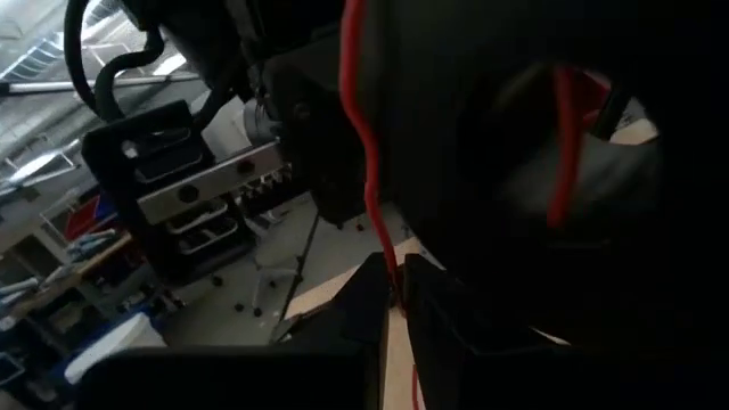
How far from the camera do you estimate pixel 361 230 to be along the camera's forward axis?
308.2 centimetres

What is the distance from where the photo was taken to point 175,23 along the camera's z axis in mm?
191

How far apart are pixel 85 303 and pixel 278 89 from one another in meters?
3.987

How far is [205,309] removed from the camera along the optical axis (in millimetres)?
3513

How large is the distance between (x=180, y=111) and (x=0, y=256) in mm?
6077

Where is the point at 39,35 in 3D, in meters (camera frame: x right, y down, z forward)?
(-2.897, -1.525, 3.230)

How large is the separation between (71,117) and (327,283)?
17.822ft

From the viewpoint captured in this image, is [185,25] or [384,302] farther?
[185,25]

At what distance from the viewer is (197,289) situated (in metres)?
4.051

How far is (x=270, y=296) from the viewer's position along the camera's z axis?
115.88 inches

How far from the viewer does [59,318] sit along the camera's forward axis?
3.038 meters

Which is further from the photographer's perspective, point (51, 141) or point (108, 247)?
point (51, 141)

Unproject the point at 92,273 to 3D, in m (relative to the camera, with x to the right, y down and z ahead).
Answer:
(-2.331, 0.559, 3.100)

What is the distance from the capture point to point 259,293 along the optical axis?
302.8 centimetres

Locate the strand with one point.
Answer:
(385, 238)

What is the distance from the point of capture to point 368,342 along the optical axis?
2.34 inches

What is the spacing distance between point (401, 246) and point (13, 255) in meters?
5.741

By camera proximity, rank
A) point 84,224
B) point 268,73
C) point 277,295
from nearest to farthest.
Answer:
point 268,73
point 277,295
point 84,224
